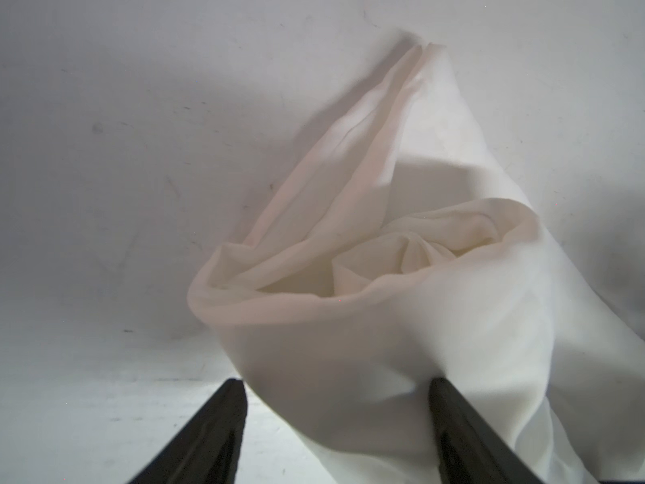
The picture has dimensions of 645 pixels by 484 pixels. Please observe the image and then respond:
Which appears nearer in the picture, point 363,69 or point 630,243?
point 363,69

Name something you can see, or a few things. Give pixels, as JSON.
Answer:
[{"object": "cloth", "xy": [377, 336]}]

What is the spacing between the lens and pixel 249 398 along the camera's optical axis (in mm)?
128

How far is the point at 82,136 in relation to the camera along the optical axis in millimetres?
103

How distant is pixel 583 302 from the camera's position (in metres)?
0.166

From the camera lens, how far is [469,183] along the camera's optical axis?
0.137m

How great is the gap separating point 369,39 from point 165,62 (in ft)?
0.282

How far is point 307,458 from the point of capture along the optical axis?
0.137 meters

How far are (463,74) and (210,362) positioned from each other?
7.05 inches

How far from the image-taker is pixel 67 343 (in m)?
0.109

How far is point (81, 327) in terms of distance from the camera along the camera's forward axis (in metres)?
0.110

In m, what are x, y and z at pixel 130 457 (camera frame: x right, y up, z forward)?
(-0.079, -0.083, 0.118)

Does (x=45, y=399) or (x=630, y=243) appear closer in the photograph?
(x=45, y=399)

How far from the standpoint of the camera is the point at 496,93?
5.55 inches

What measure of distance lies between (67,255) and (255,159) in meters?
0.076

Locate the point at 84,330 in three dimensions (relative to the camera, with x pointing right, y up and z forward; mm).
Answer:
(-90, -31, 110)

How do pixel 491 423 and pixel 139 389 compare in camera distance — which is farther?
pixel 139 389

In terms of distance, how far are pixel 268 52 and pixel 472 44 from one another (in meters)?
0.106
